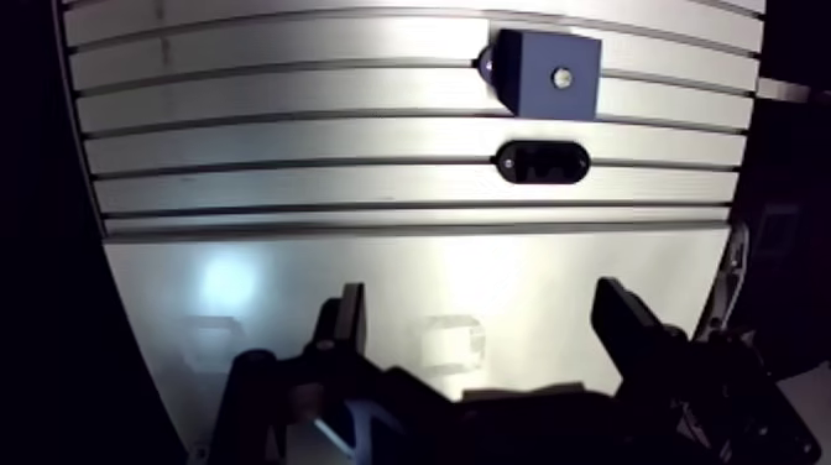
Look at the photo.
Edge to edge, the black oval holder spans 0.045 metres.
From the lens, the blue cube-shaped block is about 0.370 metres away.
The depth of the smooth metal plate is 0.519 metres.
